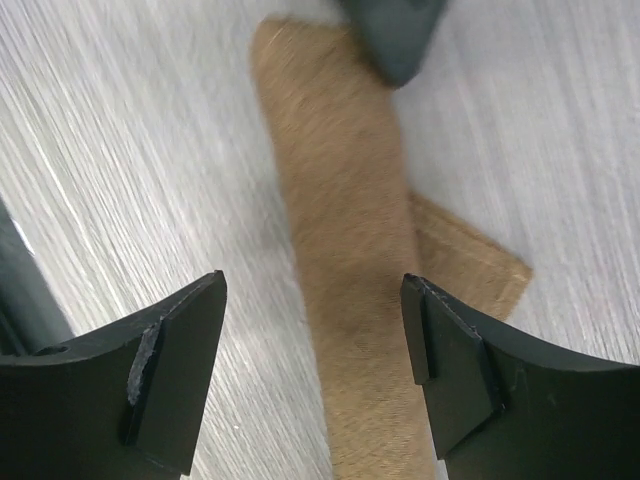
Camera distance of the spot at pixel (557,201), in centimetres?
18.9 centimetres

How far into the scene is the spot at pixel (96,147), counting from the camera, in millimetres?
184 millimetres

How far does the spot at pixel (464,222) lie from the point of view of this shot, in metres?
0.191 metres

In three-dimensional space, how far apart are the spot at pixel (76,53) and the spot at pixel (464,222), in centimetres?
19.7 centimetres

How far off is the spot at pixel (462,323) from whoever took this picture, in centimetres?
9.6 centimetres

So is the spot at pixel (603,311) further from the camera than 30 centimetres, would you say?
no

